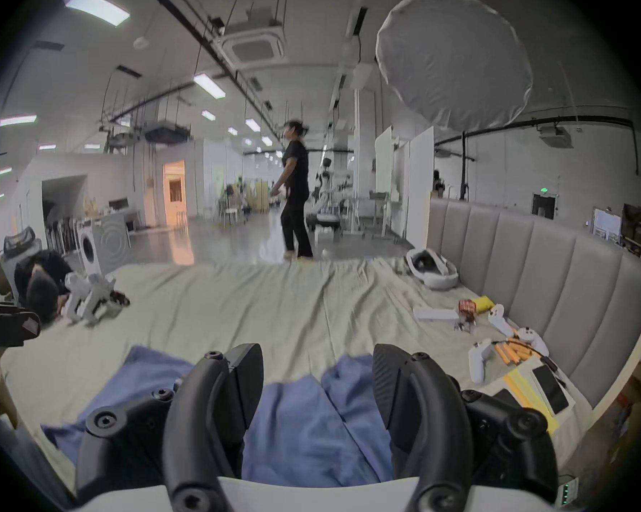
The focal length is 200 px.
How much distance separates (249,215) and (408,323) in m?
6.638

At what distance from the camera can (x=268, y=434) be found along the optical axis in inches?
9.49

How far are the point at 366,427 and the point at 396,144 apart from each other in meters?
4.492

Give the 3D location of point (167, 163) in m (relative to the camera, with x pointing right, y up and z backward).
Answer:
(-5.355, 3.326, -5.435)

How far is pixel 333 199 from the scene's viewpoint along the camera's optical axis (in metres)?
4.207

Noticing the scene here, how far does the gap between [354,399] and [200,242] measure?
14.243ft

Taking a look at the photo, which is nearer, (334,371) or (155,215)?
(334,371)

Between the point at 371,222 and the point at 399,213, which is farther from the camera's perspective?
the point at 371,222

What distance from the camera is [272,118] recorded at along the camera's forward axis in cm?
638.5

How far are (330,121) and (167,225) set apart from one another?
266.20 inches

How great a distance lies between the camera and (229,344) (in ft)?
1.471

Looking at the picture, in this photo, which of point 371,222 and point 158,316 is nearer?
point 158,316

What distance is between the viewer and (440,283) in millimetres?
707

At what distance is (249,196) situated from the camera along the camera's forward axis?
669.7 cm

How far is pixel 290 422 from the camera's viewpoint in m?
0.268

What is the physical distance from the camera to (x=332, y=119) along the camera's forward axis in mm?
6201

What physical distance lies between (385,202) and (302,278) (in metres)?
3.491

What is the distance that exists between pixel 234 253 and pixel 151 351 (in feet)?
9.448

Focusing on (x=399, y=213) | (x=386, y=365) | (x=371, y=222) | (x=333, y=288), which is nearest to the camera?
(x=386, y=365)

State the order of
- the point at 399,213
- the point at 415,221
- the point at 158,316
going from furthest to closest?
the point at 399,213 → the point at 415,221 → the point at 158,316

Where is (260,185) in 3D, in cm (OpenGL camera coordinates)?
(-205.2, 246.5, -665.4)

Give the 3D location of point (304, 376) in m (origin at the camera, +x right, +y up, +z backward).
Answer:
(-0.032, -0.246, -0.372)

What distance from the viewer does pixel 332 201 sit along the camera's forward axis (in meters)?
4.216
